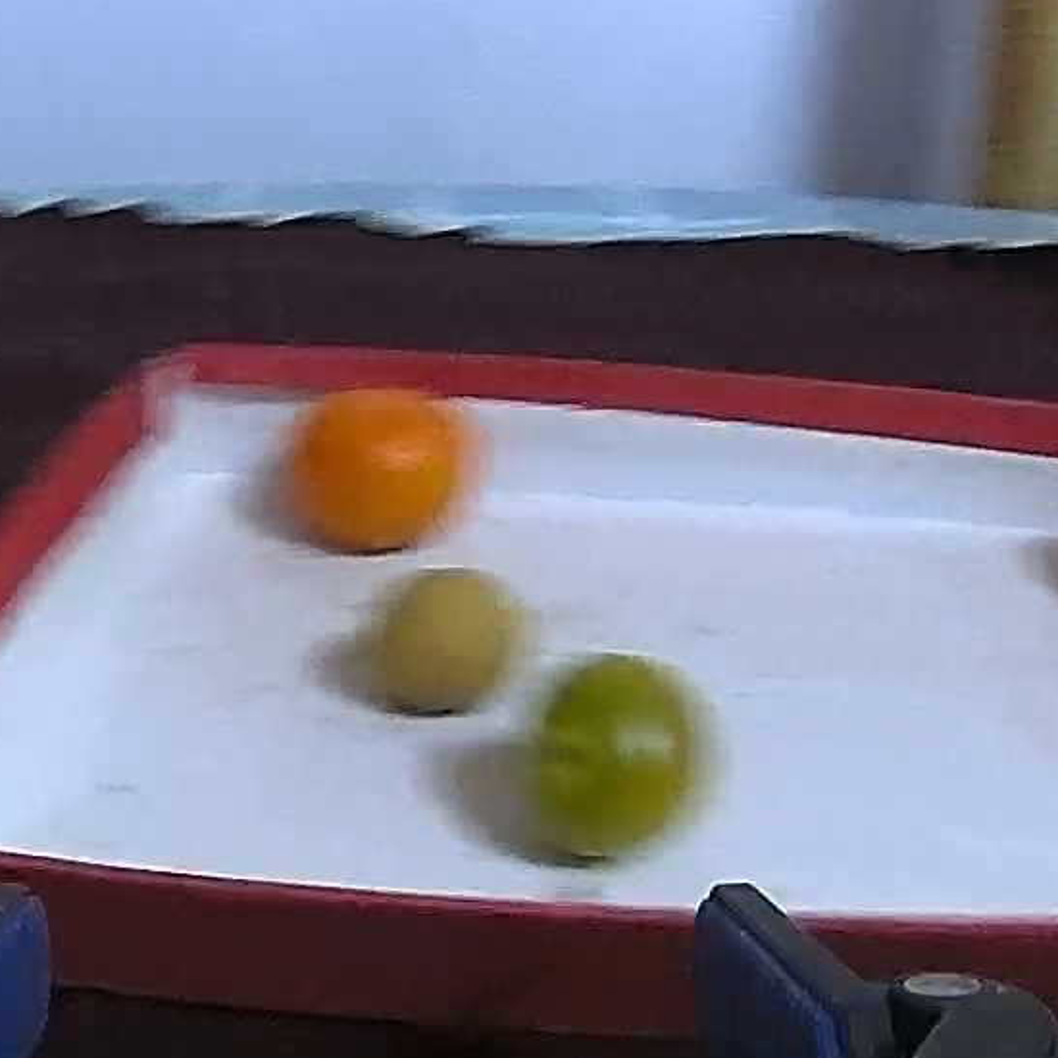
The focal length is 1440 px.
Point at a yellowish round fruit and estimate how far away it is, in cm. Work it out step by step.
Position in the image: (443, 637)
Opposite edges: (364, 643), (526, 643)
Span in the image = 526 - 364 = 162 px
True span ~ 3.1 cm
Distance from the camera = focal length * true span / span in the image = 1440 * 3.1 / 162 = 27.6 cm
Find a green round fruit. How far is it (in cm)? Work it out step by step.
Position in the image: (610, 758)
Opposite edges: (616, 654), (616, 860)
Span in the image = 860 - 654 = 206 px
True span ~ 3.4 cm
Distance from the camera = focal length * true span / span in the image = 1440 * 3.4 / 206 = 23.8 cm
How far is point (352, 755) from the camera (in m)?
0.270
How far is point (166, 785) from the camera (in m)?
0.260
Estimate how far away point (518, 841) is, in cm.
24.8
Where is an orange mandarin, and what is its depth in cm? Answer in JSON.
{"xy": [376, 472], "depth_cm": 32.4}
